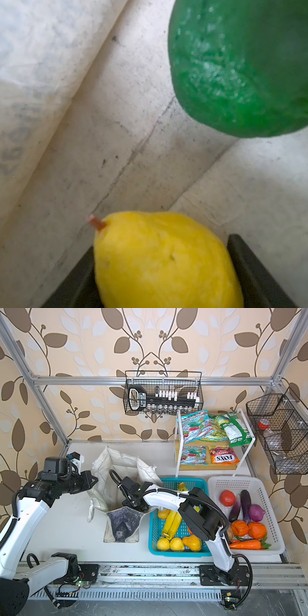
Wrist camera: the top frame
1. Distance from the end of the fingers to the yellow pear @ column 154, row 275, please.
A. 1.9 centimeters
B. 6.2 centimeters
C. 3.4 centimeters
C. 3.4 centimeters
